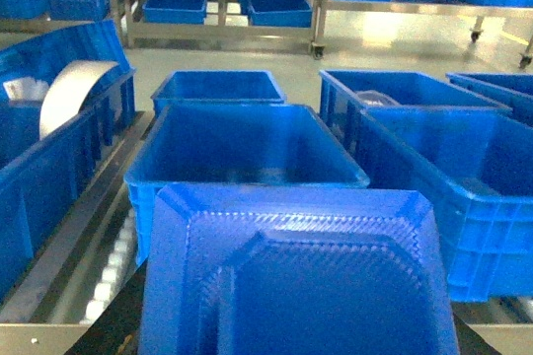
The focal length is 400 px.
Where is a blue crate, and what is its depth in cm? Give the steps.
Position in the image: (348, 245)
Edge pixels: (145, 287), (445, 287)
Size in the image = 445 - 145 = 300 px
Physical size ≈ 4.9 cm
Distance from the camera = focal length · physical size / size in the image = 400 · 4.9 / 300 = 6.5 cm
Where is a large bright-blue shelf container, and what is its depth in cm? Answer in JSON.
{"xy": [476, 161], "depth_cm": 90.9}
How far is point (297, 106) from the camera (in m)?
0.888
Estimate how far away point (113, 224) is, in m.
0.743
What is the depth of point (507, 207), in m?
0.482
